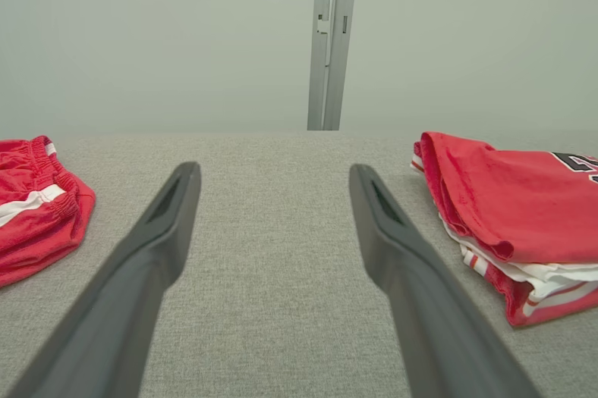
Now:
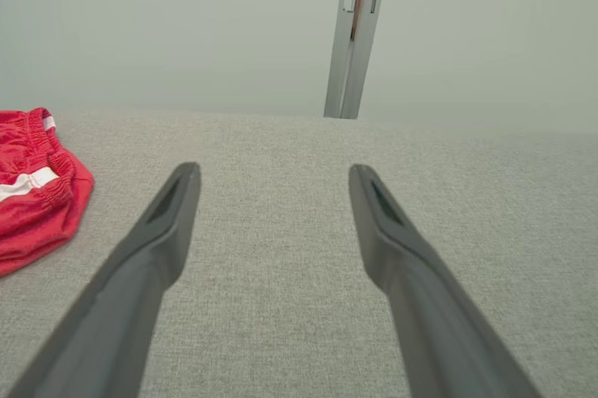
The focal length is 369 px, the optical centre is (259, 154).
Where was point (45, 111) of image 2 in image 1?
[46, 139]
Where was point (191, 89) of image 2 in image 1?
[180, 113]
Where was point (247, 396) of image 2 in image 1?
[241, 362]
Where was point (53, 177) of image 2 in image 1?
[61, 192]
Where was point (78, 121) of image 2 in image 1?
[76, 147]
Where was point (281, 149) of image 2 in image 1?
[264, 159]
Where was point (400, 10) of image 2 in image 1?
[369, 29]
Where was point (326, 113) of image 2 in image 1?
[309, 127]
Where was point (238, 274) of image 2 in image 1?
[229, 265]
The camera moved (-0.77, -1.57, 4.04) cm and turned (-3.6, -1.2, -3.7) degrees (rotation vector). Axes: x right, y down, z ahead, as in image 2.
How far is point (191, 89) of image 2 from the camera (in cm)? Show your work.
In image 1: (180, 113)
Lens distortion: small
Without the rotation = (180, 113) rotated by (3.6, 1.2, 3.7) degrees = (191, 85)
Shift in y = 85 - 89 = -4 px, too small to triangulate
Estimated depth ≈ 81.2 cm
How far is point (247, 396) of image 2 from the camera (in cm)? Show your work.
In image 1: (241, 362)
Lens distortion: small
Without the rotation = (241, 362) rotated by (3.6, 1.2, 3.7) degrees = (237, 331)
Shift in y = 331 - 396 = -65 px
Pixels from centre = 331 - 154 = 177 px
Depth = (focal length × move down - pixels from centre × move ahead) / shift = (369 × (-1.57) - 177 × 4.04) / (-65) = (-579.33 - 715.08) / (-65) = -1294.41 / (-65) = 19.9 cm
